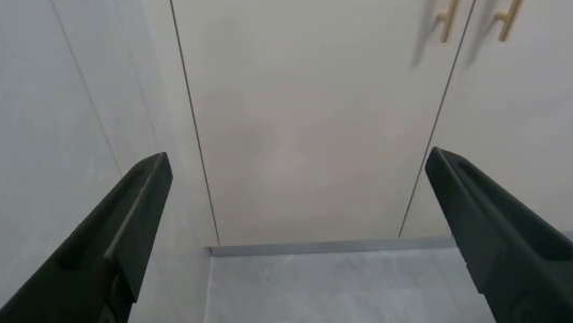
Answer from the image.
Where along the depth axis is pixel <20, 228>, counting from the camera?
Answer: Around 19.7 centimeters.
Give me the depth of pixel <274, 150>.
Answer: It's about 59.6 centimeters away.
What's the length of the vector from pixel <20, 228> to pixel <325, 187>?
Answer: Around 51.8 centimeters.
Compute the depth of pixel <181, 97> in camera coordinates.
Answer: 52.4 centimeters, roughly.
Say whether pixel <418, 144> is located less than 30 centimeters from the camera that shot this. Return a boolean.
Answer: false
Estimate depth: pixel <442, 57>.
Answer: Estimated at 51.4 centimeters.
